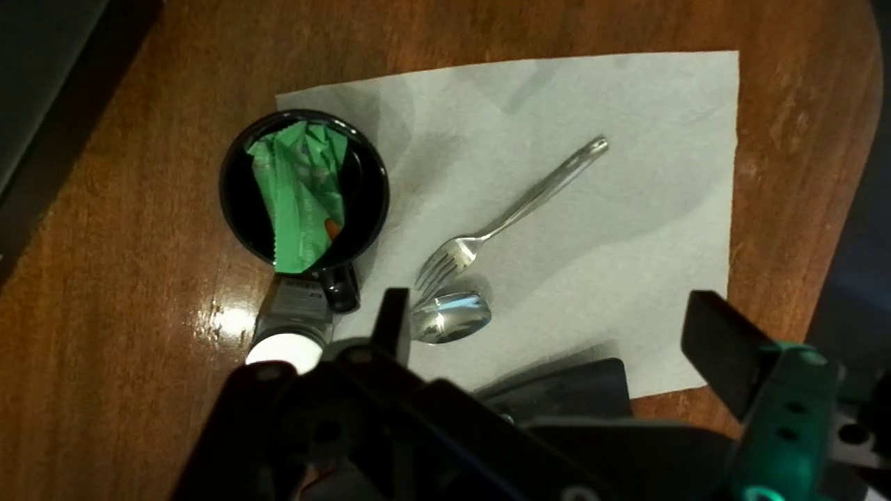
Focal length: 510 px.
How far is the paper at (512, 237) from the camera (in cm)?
38.7
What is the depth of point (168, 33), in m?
0.307
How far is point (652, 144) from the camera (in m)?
0.393
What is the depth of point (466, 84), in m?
0.351
